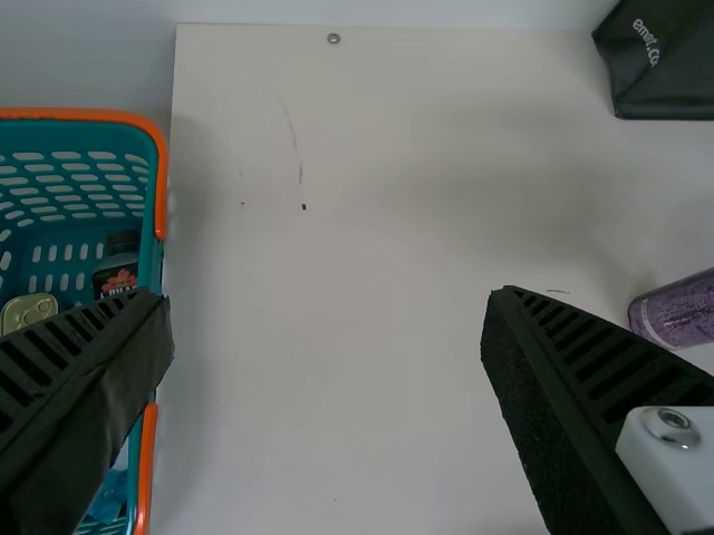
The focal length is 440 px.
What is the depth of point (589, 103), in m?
0.493
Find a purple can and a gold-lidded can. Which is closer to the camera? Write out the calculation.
Purple can: at (673, 317), depth ~ 36.7 cm
Gold-lidded can: at (23, 311), depth ~ 44.7 cm
Depths: 36.7 < 44.7
Closer to the camera: purple can
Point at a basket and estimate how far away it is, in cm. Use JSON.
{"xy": [83, 172], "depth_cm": 43.8}
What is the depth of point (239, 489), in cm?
33.8
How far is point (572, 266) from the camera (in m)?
0.429
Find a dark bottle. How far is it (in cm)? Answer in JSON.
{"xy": [115, 273], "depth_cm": 45.1}
